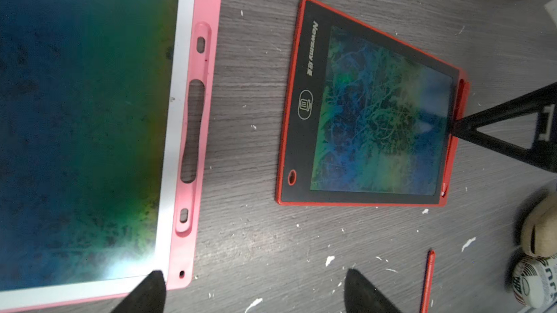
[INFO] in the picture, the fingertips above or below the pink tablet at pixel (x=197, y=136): below
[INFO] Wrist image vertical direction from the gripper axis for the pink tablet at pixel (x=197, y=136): up
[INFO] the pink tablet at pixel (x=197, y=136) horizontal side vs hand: left
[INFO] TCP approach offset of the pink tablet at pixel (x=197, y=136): 2.8 inches
